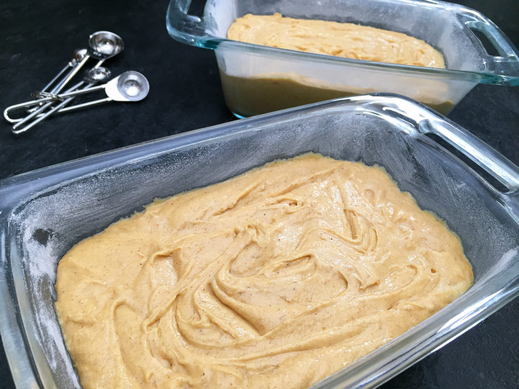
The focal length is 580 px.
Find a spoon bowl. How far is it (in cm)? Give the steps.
Pixel: (127, 87)
Edges: (105, 90), (149, 84)
Apparent size = sqrt((149 - 105)^2 + (90 - 84)^2) = 44 px
Physical size ≈ 3.9 cm
Distance from the camera = focal length * physical size / apparent size = 580 * 3.9 / 44 = 51.4 cm
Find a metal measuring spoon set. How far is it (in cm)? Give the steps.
Pixel: (88, 84)
Edges: (7, 120), (137, 71)
Apparent size = sqrt((137 - 7)^2 + (120 - 71)^2) = 139 px
Physical size ≈ 12.1 cm
Distance from the camera = focal length * physical size / apparent size = 580 * 12.1 / 139 = 50.5 cm
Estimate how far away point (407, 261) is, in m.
0.38
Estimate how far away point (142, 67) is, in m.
0.53
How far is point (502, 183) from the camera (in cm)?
37.2
